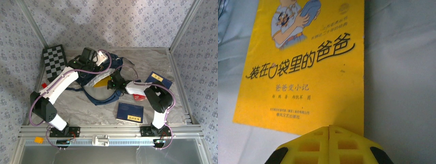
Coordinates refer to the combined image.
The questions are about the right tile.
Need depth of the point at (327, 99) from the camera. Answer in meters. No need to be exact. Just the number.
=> 0.11
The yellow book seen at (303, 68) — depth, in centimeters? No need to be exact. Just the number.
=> 12
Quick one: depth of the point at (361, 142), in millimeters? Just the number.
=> 68
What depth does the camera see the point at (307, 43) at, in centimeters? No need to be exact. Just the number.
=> 13
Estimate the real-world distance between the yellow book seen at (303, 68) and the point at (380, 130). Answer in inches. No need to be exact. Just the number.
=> 3
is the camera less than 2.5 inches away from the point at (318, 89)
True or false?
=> False
